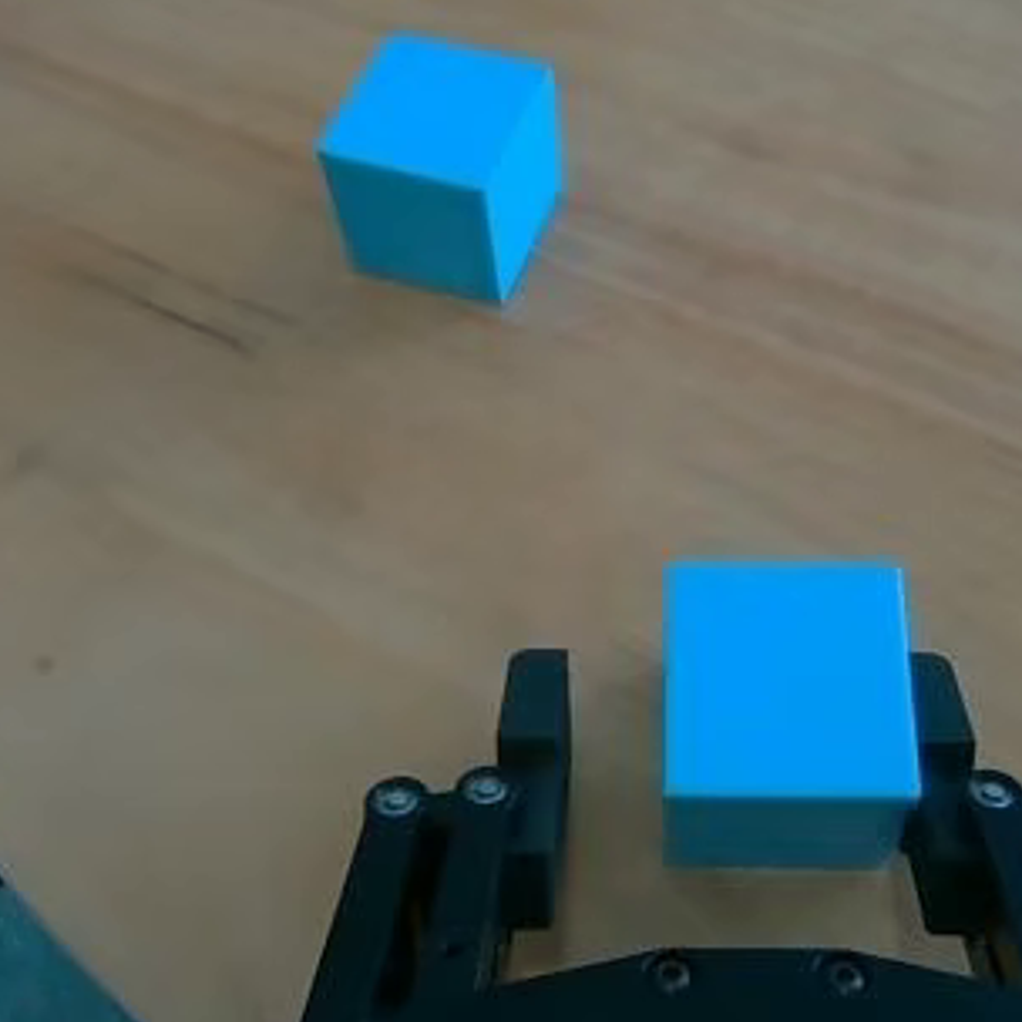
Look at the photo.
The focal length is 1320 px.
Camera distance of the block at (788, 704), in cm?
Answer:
15
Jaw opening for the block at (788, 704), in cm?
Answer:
3
